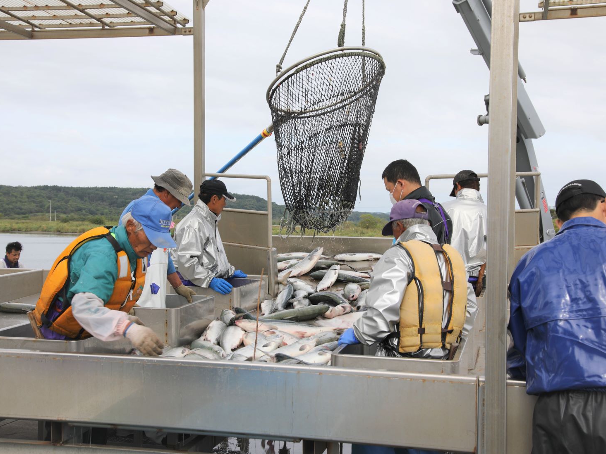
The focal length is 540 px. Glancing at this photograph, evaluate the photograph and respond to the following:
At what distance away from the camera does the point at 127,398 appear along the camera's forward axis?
9.27 feet

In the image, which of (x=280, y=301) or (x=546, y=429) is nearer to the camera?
(x=546, y=429)

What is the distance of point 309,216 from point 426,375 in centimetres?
281

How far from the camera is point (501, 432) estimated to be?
2.40 meters

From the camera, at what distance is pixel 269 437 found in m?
2.71

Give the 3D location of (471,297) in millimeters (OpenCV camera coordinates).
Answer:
(1021, 427, 3247)

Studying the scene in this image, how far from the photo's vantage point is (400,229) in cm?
321

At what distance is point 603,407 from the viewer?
2166 mm

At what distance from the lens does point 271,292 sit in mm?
5678

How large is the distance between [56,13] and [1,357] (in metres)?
4.21

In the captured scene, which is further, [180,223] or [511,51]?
[180,223]

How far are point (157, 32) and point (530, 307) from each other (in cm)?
515

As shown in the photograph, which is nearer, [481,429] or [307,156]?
[481,429]

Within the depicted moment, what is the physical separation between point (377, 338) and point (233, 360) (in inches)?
30.8

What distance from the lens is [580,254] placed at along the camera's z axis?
7.63 ft

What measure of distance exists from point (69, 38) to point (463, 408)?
588 cm

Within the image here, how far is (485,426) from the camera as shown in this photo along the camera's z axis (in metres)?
2.41

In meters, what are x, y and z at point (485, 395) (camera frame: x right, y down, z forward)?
(0.82, 0.76, 2.40)

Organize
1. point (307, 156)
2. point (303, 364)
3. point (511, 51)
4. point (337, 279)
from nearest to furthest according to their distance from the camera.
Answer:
point (511, 51), point (303, 364), point (307, 156), point (337, 279)

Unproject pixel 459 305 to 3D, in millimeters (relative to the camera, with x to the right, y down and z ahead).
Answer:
(840, 425, 2876)

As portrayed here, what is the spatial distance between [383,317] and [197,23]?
4.34 metres

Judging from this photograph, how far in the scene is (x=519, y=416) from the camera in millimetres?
2429

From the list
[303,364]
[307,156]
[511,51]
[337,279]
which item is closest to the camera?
[511,51]
